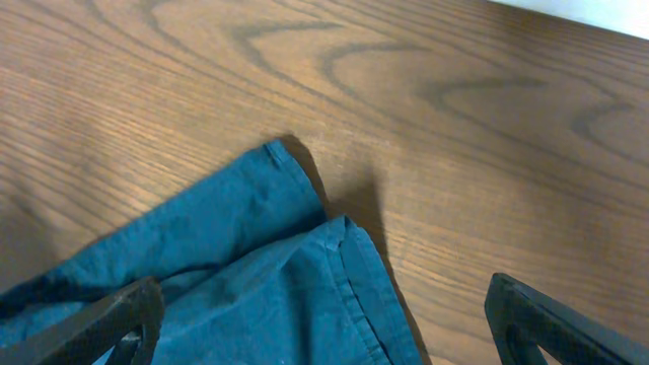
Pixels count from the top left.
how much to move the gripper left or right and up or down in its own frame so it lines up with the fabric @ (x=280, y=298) left: 3.8 centimetres / down: 14.9 centimetres
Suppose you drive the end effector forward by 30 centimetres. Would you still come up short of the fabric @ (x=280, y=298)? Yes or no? no
